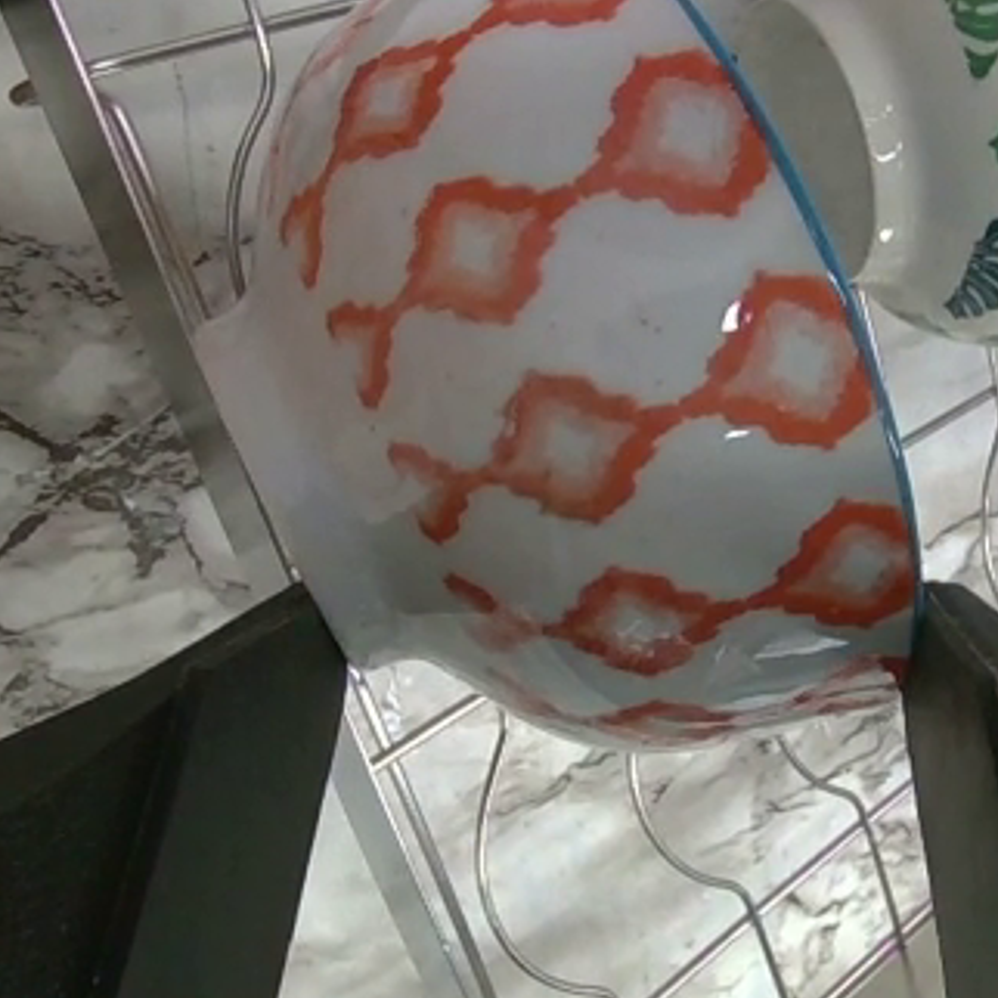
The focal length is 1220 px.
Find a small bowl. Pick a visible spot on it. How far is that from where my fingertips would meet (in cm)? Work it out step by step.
Where the fingertips would meet: pixel (618, 611), depth ~ 14.9 cm
Small bowl: pixel (547, 379), depth ~ 11.3 cm
Forward = object depth - fingertip depth = 11.3 - 14.9 = -3.6 cm
Right of the fingertips ~ -0.5 cm
Down from the fingertips ~ -2.6 cm
Straight-line distance = sqrt(forward**2 + right**2 + down**2) = sqrt((-3.6)**2 + (-0.5)**2 + (-2.6)**2) = 4.5 cm
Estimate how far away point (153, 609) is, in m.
0.233
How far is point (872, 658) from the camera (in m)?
0.130
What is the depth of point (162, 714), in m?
0.100
